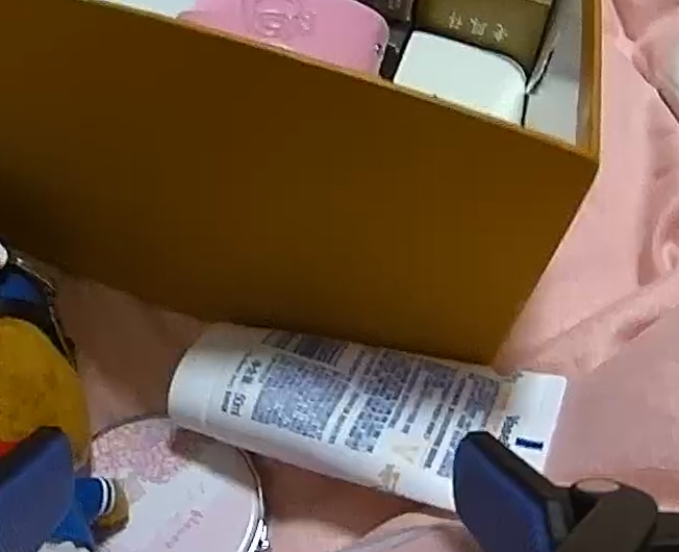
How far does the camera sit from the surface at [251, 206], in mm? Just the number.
220
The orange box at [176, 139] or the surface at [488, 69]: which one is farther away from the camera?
surface at [488, 69]
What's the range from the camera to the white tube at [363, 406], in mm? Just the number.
226
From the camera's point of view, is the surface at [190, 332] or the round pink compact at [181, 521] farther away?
surface at [190, 332]
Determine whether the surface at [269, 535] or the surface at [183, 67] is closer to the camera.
surface at [183, 67]
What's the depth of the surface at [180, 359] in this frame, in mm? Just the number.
242
